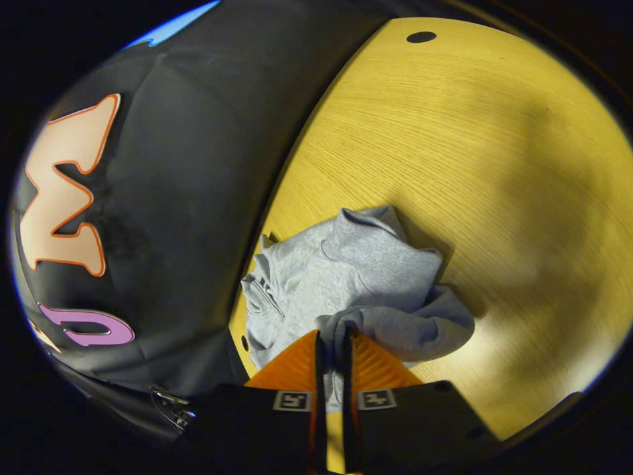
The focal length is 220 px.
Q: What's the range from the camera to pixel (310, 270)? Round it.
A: It's about 25 centimeters away.
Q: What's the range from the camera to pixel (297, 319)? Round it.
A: It's about 27 centimeters away.
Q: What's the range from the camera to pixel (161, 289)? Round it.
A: It's about 38 centimeters away.
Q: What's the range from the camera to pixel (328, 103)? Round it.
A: It's about 30 centimeters away.
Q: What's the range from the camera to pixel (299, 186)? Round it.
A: It's about 34 centimeters away.
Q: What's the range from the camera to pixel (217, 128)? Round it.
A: It's about 27 centimeters away.
